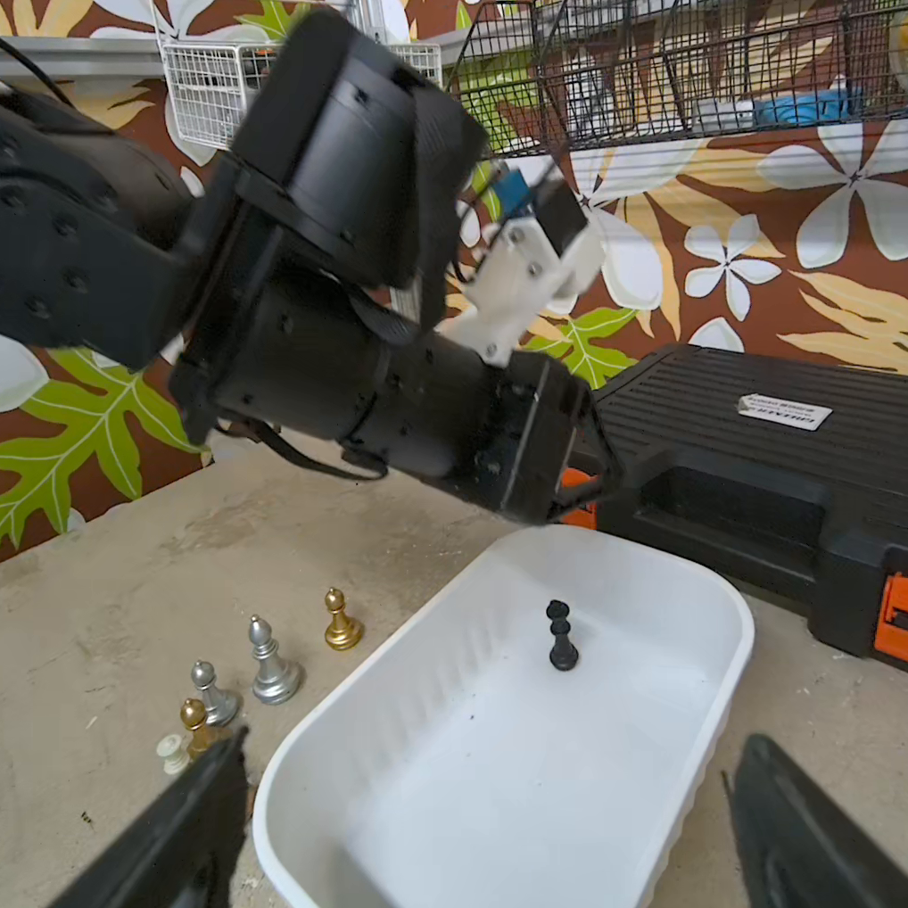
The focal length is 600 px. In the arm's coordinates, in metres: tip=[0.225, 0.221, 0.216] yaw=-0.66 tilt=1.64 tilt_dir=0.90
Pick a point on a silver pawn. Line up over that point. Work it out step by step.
Silver pawn: at (278, 681)
Going straight down, the gripper lands: below the picture
Gap right in the picture ≈ -0.157 m
Gap up in the picture ≈ 0.229 m
Picture right, in the arm's axes = (cos(yaw), sin(yaw)) = (cos(-0.66), sin(-0.66)) = (0.790, -0.613)
Picture up, in the arm's axes = (-sin(yaw), cos(yaw)) = (0.613, 0.790)
Move = gap right · picture right + gap up · picture up = -0.157 · (0.790, -0.613) + 0.229 · (0.613, 0.790) = (0.016, 0.277) m
Target = tip + move = (0.225, 0.221) + (0.016, 0.277) = (0.241, 0.498) m
Distance to move = √(0.016² + 0.277²) = 0.277 m
Lined up before the move (within 0.02 m)? 0.277 ≥ 0.02, so no
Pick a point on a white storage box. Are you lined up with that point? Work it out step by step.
White storage box: at (474, 799)
Going straight down, the gripper lands: below the picture
Gap right in the picture ≈ -0.030 m
Gap up in the picture ≈ 0.150 m
Picture right, in the arm's axes = (cos(yaw), sin(yaw)) = (cos(-0.66), sin(-0.66)) = (0.790, -0.613)
Picture up, in the arm's axes = (-sin(yaw), cos(yaw)) = (0.613, 0.790)
Move = gap right · picture right + gap up · picture up = -0.030 · (0.790, -0.613) + 0.150 · (0.613, 0.790) = (0.068, 0.137) m
Target = tip + move = (0.225, 0.221) + (0.068, 0.137) = (0.293, 0.358) m
Distance to move = √(0.068² + 0.137²) = 0.153 m
Lined up (within 0.02 m)? 0.153 ≥ 0.02, so no
